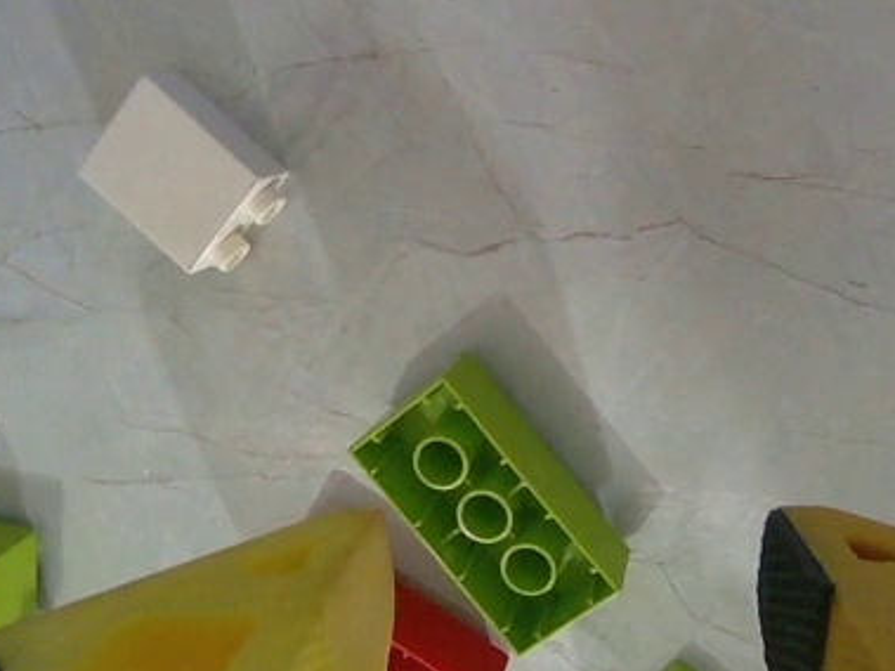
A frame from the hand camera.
<question>Counting pixel rows from the top of the image, which of the lime green lego at <456, 459> or the red lego at <445, 665> has the lower row index?
A. the red lego
B. the lime green lego</question>
<answer>B</answer>
<question>To push the white lego at <173, 164> closer to the red lego at <445, 665>, which way in the camera image should the gripper shove it, right or left?
A. left
B. right</question>
<answer>B</answer>
<question>Suppose an object were set at the exact midpoint of the white lego at <173, 164> and the red lego at <445, 665>. Would it show up right of the white lego at <173, 164> in the image?
A. no
B. yes</question>
<answer>B</answer>
<question>Sliding a ruler held flat across the picture from its bottom edge upward, which of the lime green lego at <456, 459> or the white lego at <173, 164> does the ruler reach first?
A. the white lego
B. the lime green lego</question>
<answer>B</answer>
